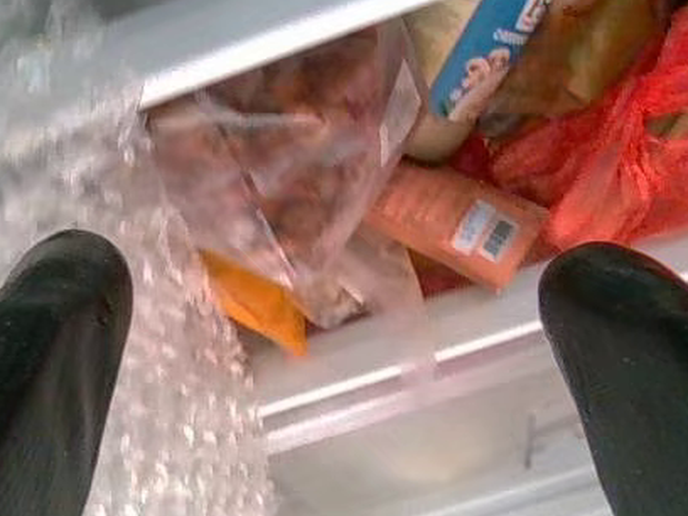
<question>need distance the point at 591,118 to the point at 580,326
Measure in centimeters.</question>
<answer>I'd say 25.4 cm.</answer>
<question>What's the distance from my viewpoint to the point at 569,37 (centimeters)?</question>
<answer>It's roughly 31.9 cm from the lens.</answer>
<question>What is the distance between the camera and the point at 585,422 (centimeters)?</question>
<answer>I'd say 9.8 cm.</answer>
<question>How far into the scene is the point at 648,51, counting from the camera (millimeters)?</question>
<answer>304 mm from the camera.</answer>
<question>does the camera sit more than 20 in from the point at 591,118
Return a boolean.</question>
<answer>false</answer>
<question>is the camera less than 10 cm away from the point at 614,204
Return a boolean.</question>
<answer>false</answer>
